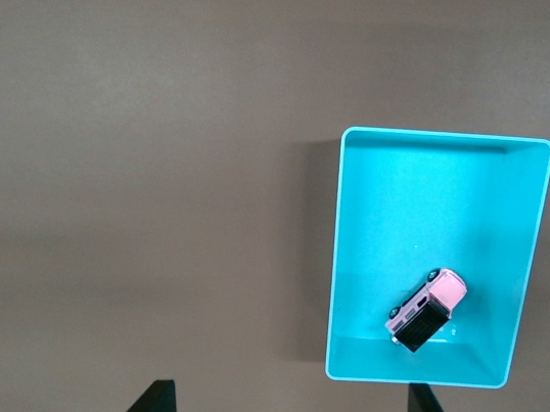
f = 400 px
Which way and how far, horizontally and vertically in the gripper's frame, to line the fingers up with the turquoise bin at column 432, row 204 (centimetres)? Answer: right 16.8 / up 7.3
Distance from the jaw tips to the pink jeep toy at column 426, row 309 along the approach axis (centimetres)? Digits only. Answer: 36.3
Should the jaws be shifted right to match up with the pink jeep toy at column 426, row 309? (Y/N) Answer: Y
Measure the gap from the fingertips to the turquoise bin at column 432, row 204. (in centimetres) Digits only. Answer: 43.7
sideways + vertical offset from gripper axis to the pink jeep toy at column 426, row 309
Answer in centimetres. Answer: right 15.5 / down 6.7
